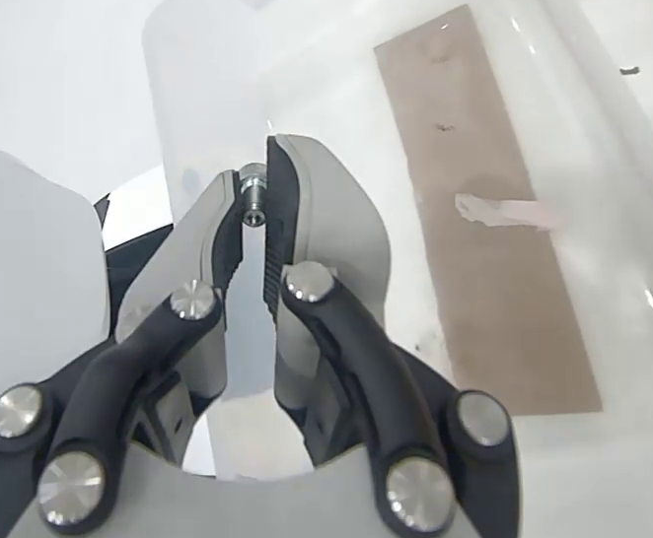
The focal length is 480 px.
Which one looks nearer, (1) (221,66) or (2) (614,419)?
(2) (614,419)

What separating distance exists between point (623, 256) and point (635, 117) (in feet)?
0.21

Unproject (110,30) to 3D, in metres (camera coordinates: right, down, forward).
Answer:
(-0.783, -0.887, 1.539)

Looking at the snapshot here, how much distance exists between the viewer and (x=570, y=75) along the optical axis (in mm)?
243

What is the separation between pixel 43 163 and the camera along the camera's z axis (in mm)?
1689

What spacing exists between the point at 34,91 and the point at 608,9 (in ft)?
6.97

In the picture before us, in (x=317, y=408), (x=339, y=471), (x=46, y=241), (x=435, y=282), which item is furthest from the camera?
(x=46, y=241)

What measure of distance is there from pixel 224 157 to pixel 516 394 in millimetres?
208

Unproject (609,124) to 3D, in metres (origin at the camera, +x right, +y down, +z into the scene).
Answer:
(0.134, -0.069, 0.237)

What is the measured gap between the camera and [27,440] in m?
0.07

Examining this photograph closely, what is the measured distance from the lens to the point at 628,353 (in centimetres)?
23.8

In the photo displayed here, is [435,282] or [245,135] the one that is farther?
[245,135]

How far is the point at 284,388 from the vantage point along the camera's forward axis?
0.10 meters

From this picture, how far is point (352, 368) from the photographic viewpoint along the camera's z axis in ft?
0.26

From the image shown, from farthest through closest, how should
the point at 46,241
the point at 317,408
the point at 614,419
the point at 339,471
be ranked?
the point at 46,241 > the point at 614,419 > the point at 317,408 > the point at 339,471

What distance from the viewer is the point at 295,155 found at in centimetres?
10.7

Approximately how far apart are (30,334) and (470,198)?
0.968 feet

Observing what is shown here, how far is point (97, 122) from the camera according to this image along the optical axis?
1.55 meters

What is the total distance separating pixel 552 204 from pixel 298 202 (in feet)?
0.62

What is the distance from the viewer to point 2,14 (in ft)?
6.24

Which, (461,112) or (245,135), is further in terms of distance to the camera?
(245,135)

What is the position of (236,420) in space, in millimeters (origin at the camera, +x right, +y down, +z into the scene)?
(-45, 77, 255)

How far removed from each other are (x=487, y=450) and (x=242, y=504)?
0.115 ft
